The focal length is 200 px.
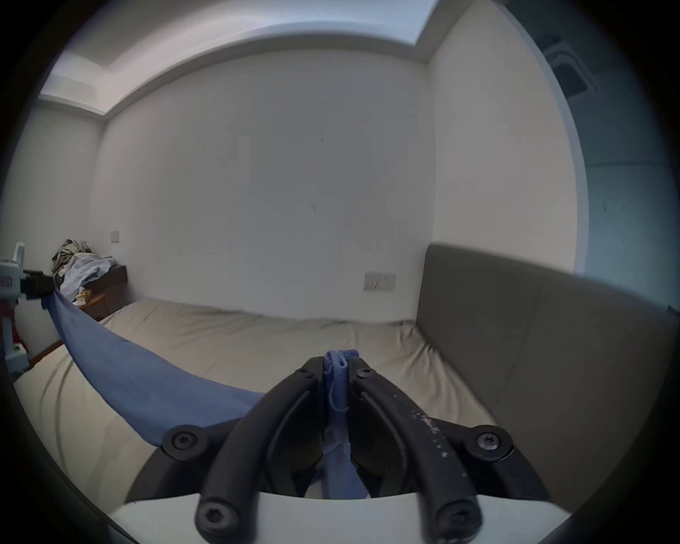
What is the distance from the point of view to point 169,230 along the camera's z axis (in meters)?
1.006

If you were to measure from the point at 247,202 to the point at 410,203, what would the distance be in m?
0.911

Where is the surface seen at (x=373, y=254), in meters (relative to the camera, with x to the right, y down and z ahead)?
(0.180, -0.098, 1.085)

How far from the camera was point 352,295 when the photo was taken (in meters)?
1.129

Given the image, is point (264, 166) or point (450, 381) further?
point (264, 166)

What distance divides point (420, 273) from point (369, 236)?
0.369m

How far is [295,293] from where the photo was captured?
1.117 metres

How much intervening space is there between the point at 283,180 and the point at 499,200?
39.77 inches

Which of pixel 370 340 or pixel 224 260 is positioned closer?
pixel 370 340

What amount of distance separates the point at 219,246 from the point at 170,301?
2.061ft

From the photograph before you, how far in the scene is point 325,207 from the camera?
102.8 centimetres

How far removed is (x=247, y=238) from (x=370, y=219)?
2.268 ft

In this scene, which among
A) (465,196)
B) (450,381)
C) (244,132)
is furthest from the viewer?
(244,132)

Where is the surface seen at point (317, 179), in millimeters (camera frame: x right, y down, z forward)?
(-121, -497, 997)

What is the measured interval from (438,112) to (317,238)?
106.9 cm

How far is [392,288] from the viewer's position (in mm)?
1126

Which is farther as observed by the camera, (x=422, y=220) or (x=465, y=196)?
(x=422, y=220)

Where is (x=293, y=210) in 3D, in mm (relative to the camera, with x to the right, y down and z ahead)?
(-248, -333, 1026)

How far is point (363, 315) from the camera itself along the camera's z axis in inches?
45.53

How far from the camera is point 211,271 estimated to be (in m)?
1.073

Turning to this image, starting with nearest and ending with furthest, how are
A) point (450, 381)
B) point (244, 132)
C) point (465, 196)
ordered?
point (450, 381)
point (465, 196)
point (244, 132)

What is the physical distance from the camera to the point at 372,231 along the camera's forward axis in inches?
41.75

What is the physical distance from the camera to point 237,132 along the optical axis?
911 mm
